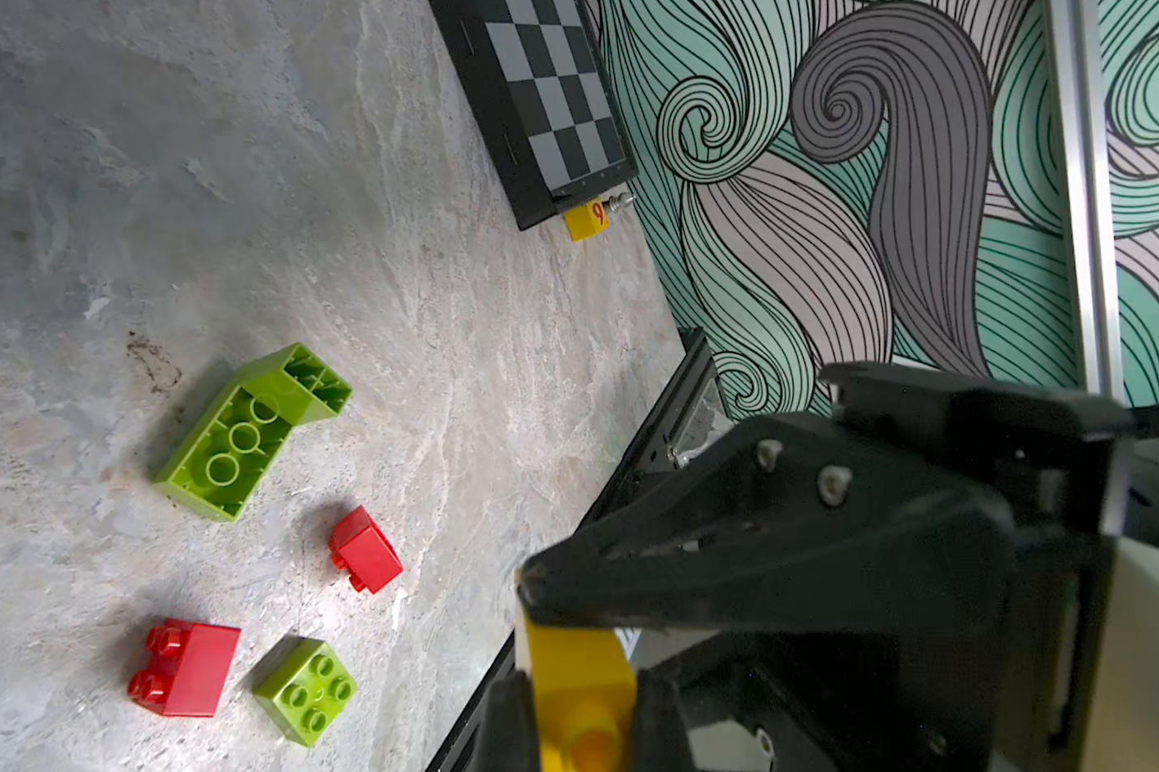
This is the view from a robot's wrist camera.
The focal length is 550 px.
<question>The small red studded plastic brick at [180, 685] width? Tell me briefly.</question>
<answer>About 3.0cm across.</answer>
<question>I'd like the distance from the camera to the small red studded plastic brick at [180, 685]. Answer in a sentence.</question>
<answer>The camera is 21.3cm from the small red studded plastic brick at [180, 685].</answer>
